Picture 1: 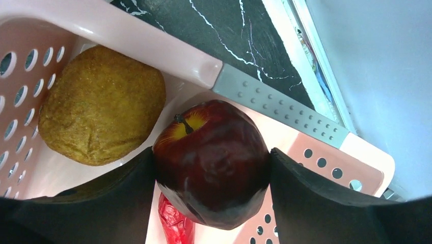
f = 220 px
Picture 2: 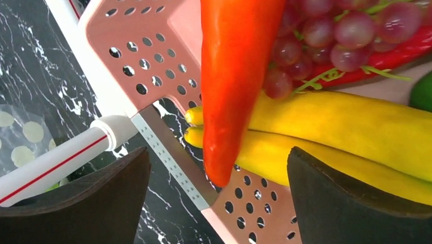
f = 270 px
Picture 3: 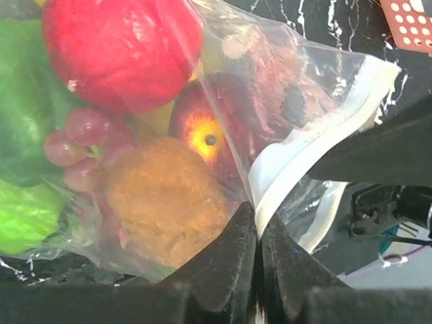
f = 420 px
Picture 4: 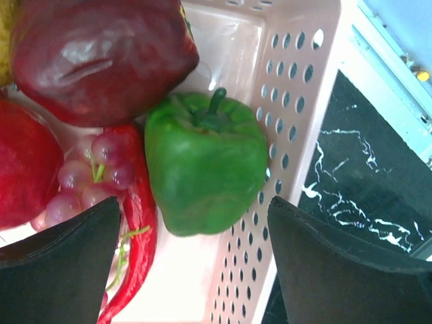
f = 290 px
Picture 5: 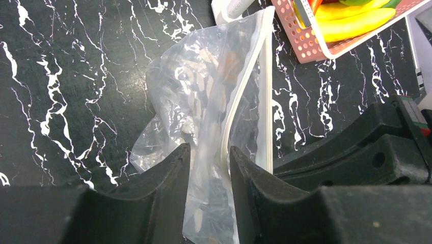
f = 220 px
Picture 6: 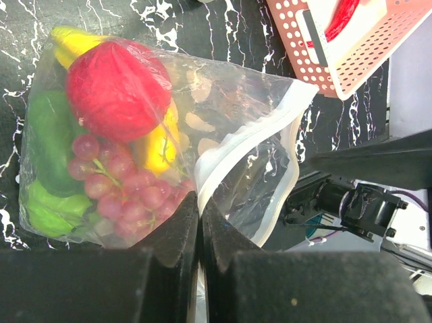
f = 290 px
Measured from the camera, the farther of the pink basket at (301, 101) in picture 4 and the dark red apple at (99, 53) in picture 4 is the pink basket.
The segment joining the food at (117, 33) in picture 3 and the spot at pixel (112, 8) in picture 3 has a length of 11 millimeters.
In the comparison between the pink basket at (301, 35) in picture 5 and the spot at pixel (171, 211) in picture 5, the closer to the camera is the spot at pixel (171, 211) in picture 5.
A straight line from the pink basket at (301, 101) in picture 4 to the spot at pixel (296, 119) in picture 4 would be 9 millimeters long.
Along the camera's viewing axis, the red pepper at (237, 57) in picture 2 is 125 millimeters out.
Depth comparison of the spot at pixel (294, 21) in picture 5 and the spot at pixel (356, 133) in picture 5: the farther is the spot at pixel (294, 21) in picture 5.
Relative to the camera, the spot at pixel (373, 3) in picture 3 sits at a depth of 452 millimeters.
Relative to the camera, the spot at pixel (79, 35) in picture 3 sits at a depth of 189 millimeters.
